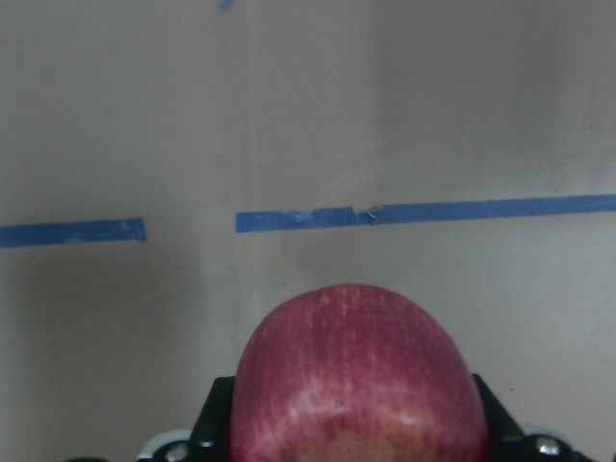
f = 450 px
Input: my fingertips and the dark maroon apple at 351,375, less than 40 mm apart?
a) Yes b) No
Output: a)
